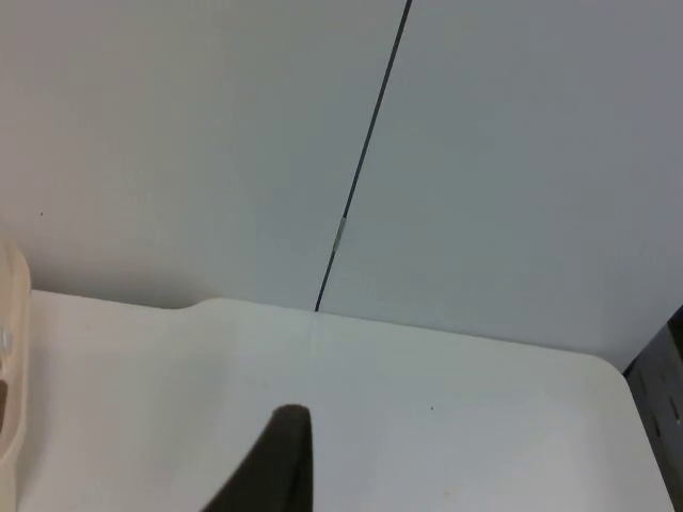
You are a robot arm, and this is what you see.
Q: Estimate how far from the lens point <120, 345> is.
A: 0.658 metres
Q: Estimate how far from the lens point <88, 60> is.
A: 0.521 metres
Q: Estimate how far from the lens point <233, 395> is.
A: 0.644 metres
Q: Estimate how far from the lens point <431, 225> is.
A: 0.647 metres
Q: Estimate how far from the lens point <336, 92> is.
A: 0.538 metres
